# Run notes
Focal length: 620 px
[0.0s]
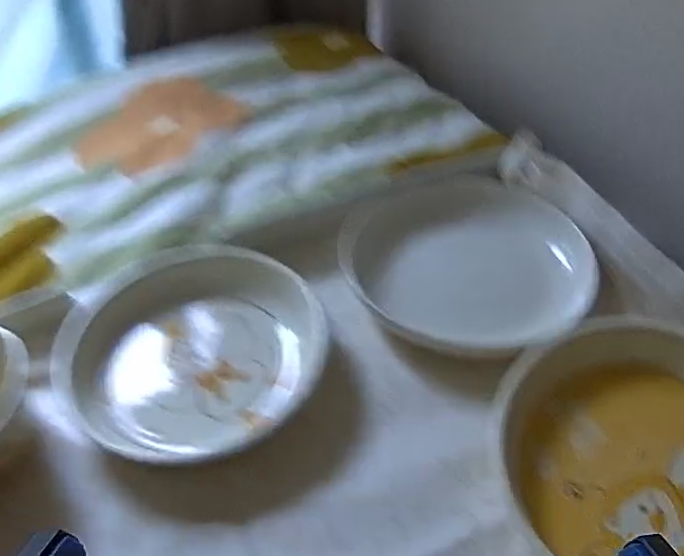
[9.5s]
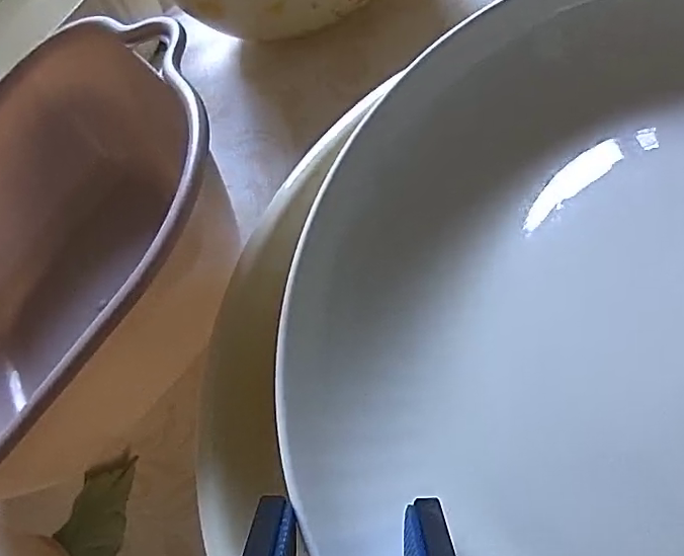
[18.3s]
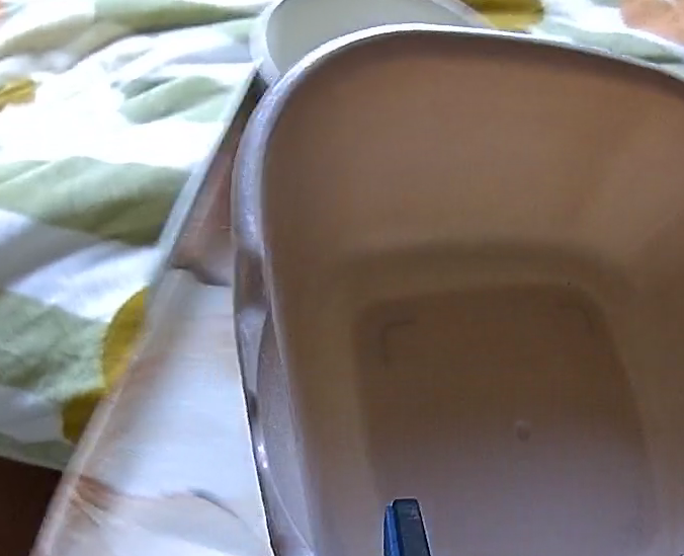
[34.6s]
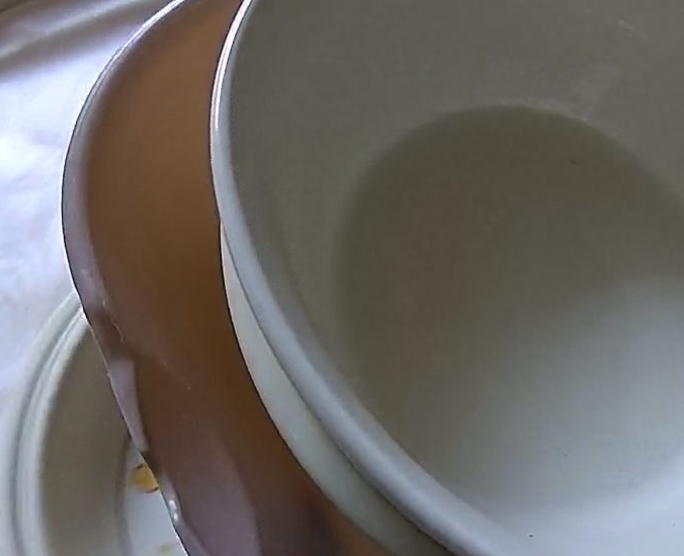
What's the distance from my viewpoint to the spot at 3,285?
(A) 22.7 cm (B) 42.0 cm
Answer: A
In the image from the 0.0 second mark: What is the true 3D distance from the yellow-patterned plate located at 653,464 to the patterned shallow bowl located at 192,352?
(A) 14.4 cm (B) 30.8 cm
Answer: B
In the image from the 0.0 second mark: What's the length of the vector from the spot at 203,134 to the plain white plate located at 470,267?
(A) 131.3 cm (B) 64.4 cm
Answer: B
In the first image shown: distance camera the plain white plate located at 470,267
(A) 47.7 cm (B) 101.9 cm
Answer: A
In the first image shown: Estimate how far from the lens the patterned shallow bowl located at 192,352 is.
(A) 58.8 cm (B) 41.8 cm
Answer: B
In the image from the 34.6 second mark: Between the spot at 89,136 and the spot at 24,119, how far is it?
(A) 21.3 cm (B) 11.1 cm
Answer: A
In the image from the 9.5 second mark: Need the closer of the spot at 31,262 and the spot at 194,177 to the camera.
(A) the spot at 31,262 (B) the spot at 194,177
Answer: B
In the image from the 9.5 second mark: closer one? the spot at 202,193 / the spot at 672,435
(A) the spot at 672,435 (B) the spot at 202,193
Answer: A
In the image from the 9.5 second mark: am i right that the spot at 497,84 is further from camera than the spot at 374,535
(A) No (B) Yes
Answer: B
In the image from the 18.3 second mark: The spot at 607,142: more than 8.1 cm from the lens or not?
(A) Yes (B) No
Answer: A
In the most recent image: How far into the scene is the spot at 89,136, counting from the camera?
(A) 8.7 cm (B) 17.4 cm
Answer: A
